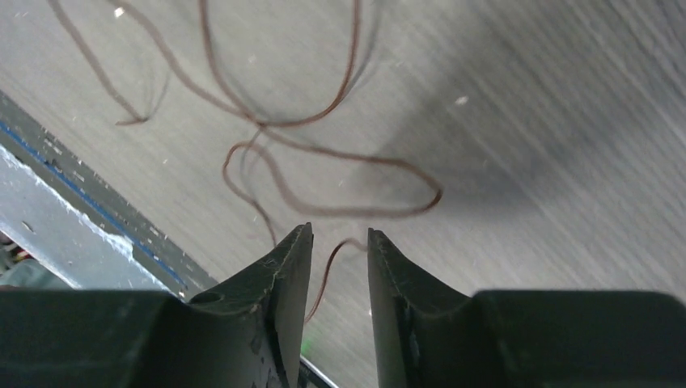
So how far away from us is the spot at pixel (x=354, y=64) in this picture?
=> Its depth is about 13.5 cm.
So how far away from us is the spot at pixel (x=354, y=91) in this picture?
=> Its depth is about 14.2 cm.
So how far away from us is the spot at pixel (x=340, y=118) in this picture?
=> Its depth is about 15.4 cm.
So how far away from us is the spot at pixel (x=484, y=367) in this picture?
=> Its depth is about 3.5 cm.
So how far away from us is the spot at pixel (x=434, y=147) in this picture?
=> Its depth is about 14.1 cm.
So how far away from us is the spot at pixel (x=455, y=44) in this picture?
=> Its depth is about 11.5 cm.
